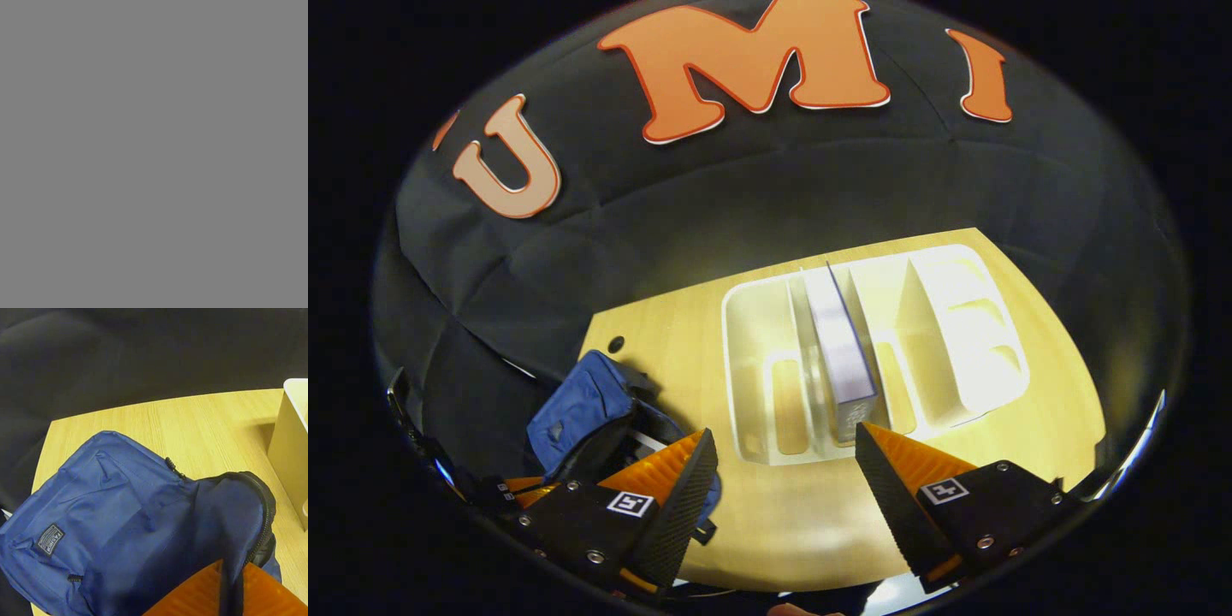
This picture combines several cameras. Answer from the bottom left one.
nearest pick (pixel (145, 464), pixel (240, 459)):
Pixel (145, 464).
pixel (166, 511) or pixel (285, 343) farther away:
Pixel (285, 343).
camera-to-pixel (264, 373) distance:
0.546 meters.
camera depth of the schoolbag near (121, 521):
0.316 meters.
